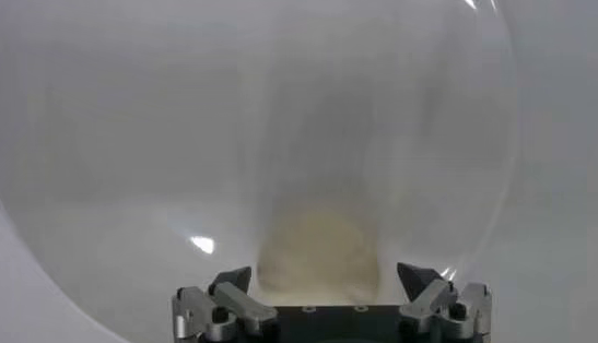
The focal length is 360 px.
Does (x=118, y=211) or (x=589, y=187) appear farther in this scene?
(x=589, y=187)

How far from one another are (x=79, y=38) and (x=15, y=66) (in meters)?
0.036

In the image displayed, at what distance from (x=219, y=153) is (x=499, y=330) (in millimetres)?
241

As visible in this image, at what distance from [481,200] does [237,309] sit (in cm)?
18.3

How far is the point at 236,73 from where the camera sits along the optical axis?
0.230m

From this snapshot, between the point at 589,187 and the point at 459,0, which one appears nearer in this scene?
the point at 459,0

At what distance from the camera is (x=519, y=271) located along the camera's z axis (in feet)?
0.846

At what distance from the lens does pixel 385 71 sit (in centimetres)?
23.6

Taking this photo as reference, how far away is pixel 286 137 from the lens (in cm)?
23.5

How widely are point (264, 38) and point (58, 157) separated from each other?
0.142m

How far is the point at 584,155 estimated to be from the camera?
0.257 m

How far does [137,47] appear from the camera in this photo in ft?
0.727

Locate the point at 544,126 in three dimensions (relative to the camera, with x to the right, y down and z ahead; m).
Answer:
(0.176, -0.032, 0.253)

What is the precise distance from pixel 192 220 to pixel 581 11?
30.1 cm

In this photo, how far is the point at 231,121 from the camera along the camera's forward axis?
23.1 cm

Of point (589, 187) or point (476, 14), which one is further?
point (589, 187)

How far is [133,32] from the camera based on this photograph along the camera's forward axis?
0.724 ft

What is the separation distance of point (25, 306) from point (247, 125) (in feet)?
0.595

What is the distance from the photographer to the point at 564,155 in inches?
10.06

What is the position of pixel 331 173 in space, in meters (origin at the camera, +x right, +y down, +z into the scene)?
(0.022, 0.001, 0.239)

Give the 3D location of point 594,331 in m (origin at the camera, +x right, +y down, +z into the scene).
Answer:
(0.231, 0.125, 0.268)
